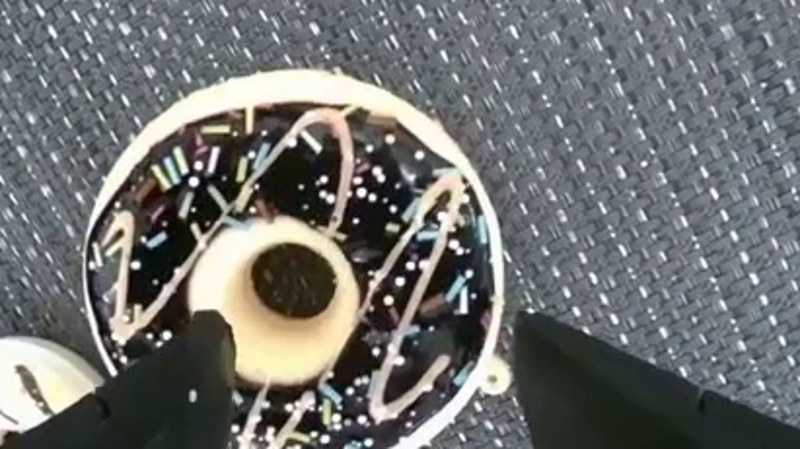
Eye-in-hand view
[request] How far forward of the tool tip is the chocolate-iced donut near x=289, y=294, along the tool axis? I need it in centimeters. A rough figure will do.
[reply] 1 cm.
[request] Relative to where the hand is now, is the chocolate-iced donut near x=289, y=294 left or right?
[reply] Left.
